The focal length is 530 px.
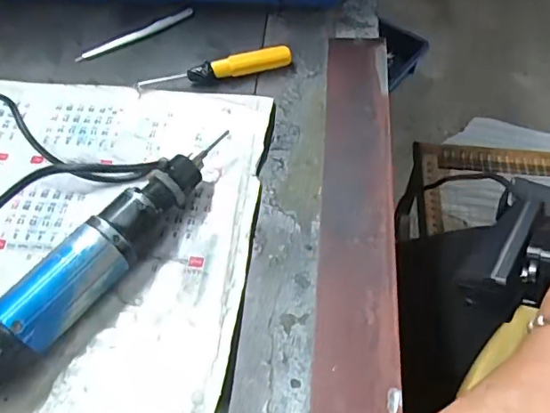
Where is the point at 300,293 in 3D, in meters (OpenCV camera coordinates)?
(0.016, 0.054, 0.325)

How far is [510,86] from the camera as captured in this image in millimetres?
1285

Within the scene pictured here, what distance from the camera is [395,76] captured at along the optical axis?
1296mm

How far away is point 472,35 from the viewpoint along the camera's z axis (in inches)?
58.88

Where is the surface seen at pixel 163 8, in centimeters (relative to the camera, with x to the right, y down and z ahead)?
(-10.1, -17.9, 47.5)

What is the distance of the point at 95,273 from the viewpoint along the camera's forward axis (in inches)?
12.01

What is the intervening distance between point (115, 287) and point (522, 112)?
4.104 feet

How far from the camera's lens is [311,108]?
1.335ft

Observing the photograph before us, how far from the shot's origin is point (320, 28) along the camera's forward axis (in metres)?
0.454

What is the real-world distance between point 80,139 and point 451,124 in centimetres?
111.6

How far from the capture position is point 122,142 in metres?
0.397

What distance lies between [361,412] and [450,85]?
1.157 metres

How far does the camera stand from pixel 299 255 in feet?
1.115

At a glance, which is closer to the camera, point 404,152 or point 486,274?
point 486,274

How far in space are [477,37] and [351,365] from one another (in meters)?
1.436

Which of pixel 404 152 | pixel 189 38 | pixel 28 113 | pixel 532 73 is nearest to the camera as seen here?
pixel 28 113

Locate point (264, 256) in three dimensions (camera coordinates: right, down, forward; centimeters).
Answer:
(-0.7, 3.3, 34.1)

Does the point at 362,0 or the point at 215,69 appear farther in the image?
the point at 362,0

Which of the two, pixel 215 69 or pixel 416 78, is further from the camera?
pixel 416 78

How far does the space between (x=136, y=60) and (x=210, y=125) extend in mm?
104

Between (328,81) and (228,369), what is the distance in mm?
239

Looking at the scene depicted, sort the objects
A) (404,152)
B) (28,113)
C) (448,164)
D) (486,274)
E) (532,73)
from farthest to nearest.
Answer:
(532,73) → (404,152) → (448,164) → (28,113) → (486,274)

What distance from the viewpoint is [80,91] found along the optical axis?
1.395ft
